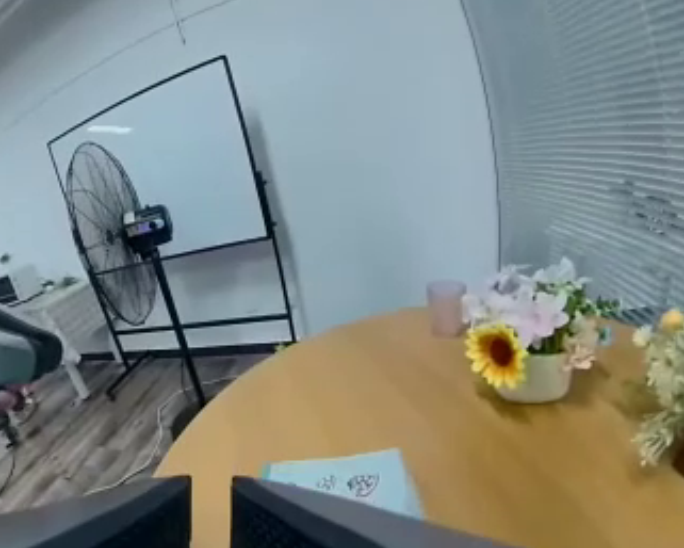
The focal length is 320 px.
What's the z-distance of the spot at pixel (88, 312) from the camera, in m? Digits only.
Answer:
1.91
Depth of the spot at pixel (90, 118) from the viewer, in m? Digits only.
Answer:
1.48
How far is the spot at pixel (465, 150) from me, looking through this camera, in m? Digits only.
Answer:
1.85
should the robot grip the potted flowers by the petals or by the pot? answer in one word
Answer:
pot
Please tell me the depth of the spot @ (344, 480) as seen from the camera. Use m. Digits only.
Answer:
0.32
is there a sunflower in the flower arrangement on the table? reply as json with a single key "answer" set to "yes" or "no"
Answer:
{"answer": "yes"}
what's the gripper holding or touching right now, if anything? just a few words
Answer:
nothing, it looks empty
